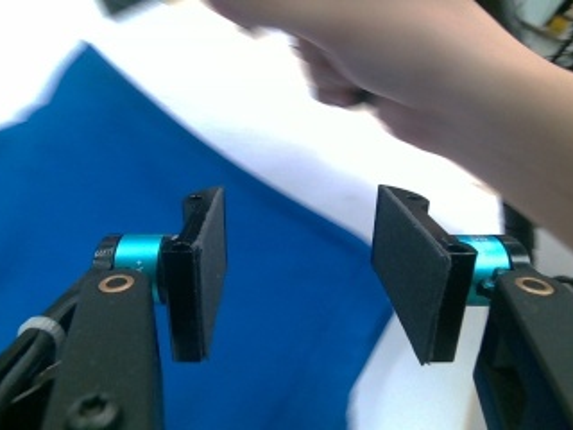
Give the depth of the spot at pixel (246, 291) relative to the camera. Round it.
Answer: ~18 cm
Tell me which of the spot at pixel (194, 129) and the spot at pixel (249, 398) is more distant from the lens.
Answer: the spot at pixel (194, 129)
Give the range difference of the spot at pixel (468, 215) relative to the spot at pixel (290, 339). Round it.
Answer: ~12 cm
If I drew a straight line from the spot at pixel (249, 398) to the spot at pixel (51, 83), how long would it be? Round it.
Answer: ~22 cm
